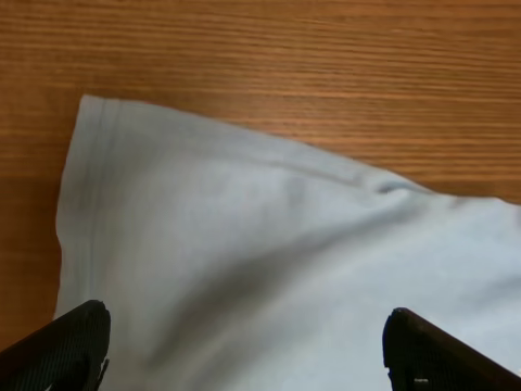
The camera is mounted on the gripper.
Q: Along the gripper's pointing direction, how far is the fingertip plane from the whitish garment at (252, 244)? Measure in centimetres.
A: Looks like 7.6 centimetres.
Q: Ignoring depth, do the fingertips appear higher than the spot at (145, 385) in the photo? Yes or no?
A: Yes.
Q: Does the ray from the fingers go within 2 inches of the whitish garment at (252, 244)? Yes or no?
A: Yes.
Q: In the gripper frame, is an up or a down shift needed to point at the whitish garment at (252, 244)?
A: Move the gripper down.
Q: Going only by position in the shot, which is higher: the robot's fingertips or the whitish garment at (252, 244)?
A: In the shot, the whitish garment at (252, 244) appears higher than the robot's fingertips.
